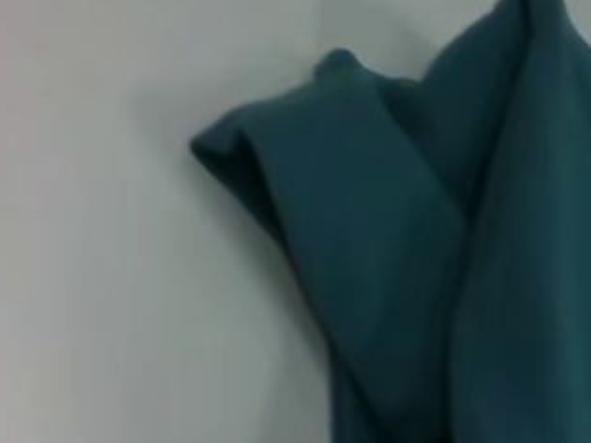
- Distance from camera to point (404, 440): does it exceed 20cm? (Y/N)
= Y
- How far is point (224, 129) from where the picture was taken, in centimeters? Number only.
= 29.6
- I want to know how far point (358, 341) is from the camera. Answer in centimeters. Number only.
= 27.9
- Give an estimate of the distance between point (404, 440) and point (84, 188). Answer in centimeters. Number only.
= 9.3
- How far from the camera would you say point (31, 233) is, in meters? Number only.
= 0.246
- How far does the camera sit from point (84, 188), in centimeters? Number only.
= 26.3
